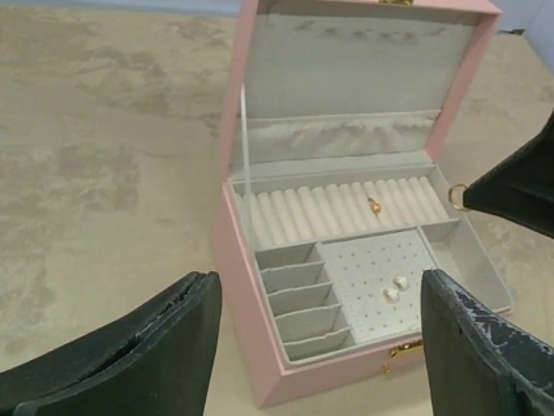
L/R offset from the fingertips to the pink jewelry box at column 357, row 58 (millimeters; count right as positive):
16
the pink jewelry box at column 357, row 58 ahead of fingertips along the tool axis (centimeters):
31.5
